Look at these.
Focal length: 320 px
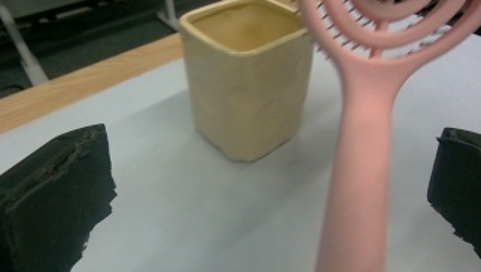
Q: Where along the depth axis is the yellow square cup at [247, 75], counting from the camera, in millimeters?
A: 211
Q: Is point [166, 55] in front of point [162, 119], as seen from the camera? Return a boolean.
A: false
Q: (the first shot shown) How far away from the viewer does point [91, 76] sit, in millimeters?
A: 412
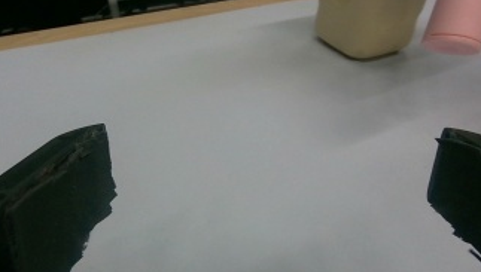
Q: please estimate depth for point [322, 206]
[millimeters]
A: 187
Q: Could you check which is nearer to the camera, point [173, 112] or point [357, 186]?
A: point [357, 186]
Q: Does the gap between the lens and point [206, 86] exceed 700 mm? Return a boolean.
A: false
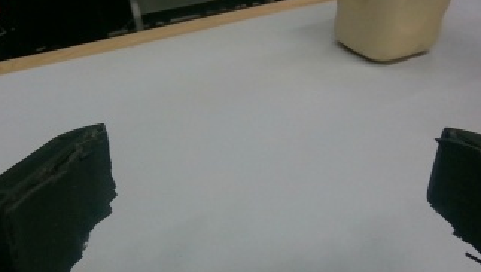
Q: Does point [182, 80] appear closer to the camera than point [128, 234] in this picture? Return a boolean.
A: false
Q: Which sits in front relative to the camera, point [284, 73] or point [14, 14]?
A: point [284, 73]
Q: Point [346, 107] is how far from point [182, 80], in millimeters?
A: 150
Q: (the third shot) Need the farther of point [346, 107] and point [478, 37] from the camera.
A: point [478, 37]
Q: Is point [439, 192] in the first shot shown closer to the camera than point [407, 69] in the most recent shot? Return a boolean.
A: true
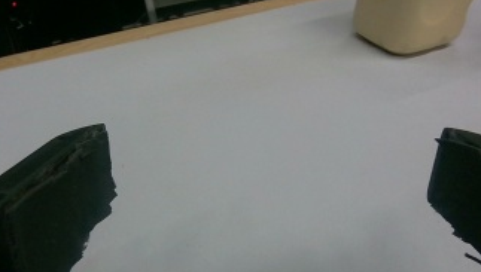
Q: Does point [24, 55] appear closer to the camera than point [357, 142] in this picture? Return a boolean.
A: false
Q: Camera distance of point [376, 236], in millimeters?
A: 163
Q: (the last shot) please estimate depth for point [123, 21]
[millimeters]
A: 1599
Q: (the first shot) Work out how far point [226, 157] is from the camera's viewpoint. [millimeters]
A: 286
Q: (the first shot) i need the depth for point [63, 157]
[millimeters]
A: 70
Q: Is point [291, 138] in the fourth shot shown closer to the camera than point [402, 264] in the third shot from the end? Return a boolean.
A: false
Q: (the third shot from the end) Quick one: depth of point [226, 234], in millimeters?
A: 172
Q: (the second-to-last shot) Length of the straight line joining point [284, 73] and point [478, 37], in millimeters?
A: 227
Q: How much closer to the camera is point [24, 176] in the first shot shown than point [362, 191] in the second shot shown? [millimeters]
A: 134
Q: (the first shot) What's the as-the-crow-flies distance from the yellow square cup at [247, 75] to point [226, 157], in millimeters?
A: 97
